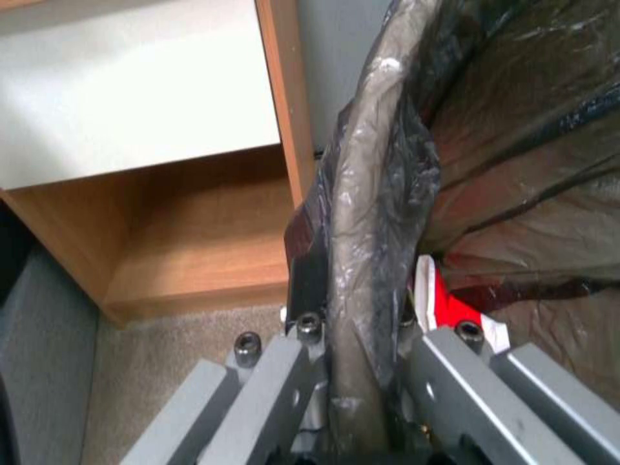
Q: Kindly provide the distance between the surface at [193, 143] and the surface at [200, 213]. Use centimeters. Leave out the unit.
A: 29.9
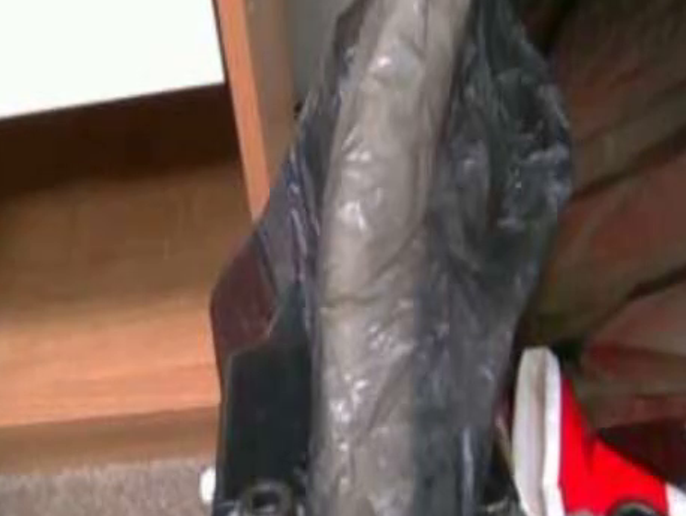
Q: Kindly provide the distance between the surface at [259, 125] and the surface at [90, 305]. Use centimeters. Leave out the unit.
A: 26.3
